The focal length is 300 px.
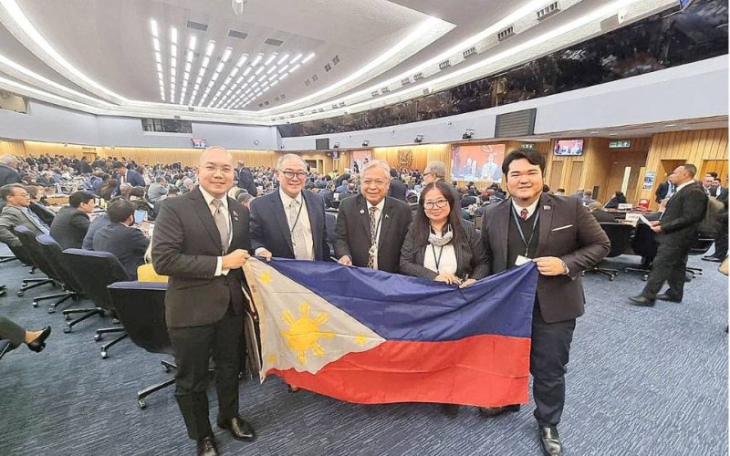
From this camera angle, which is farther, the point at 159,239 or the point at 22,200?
the point at 22,200

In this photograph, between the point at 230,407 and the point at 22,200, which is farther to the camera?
the point at 22,200

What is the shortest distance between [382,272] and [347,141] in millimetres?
20479

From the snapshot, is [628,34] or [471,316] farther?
[628,34]

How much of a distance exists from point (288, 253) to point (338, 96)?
1685cm

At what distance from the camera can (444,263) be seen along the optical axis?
2049 mm

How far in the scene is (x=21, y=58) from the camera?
9.89 m

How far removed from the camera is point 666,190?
8.20 metres

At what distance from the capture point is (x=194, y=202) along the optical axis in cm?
162

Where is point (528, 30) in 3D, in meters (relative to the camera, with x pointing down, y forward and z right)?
(-4.76, 7.11, 3.94)

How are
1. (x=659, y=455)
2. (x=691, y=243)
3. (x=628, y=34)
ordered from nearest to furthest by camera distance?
(x=659, y=455) → (x=691, y=243) → (x=628, y=34)

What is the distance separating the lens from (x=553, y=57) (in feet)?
28.8

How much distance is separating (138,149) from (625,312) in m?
30.3

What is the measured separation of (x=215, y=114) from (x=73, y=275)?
2707cm

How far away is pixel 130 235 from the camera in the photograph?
2.83 metres

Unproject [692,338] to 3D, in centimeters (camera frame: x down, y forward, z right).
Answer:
(117, 312, 346)

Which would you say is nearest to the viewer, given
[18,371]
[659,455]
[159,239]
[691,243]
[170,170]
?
[159,239]

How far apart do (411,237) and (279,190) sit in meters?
1.07

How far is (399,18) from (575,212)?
725 centimetres

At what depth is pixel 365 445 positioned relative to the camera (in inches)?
75.2

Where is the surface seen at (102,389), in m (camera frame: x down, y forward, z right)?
(1.30, 2.38, -2.11)

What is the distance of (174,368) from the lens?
2.54 meters

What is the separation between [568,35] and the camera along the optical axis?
7.76 m
